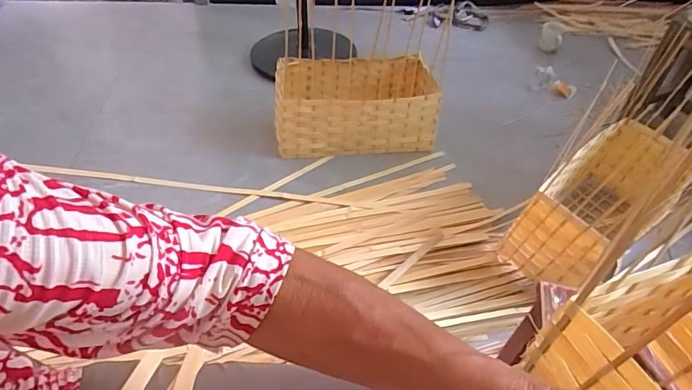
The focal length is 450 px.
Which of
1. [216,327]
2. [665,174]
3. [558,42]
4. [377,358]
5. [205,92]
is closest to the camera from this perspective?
[377,358]

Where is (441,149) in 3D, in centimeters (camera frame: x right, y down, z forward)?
(27.8, -13.4, 132.6)

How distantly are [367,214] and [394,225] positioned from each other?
7.2 centimetres

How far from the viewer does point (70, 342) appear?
0.828 ft

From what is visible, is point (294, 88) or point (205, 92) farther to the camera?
point (205, 92)

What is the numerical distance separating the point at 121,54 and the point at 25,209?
1.606m

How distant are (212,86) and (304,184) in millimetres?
577

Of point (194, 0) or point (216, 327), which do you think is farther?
point (194, 0)

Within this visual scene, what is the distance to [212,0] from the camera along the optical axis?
1.963 m

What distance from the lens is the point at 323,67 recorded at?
4.067 ft

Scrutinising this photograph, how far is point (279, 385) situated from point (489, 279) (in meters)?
0.686

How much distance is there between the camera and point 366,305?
0.908ft

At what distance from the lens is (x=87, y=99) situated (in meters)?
1.525

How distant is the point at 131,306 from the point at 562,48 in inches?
71.45

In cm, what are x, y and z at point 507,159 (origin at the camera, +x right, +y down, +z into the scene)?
(47.6, -10.3, 134.0)

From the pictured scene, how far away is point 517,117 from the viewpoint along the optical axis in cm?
140.7

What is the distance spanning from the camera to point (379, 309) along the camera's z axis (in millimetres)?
276

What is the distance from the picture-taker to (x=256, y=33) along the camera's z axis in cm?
176.7

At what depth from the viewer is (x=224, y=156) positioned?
1.296 meters

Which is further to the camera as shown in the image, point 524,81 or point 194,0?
point 194,0

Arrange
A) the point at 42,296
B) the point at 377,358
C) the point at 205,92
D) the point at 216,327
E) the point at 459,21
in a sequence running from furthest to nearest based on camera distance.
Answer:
the point at 459,21 → the point at 205,92 → the point at 216,327 → the point at 377,358 → the point at 42,296

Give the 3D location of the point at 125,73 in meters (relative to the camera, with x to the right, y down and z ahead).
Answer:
(-0.752, -0.413, 1.530)

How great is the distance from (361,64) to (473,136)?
0.411 metres
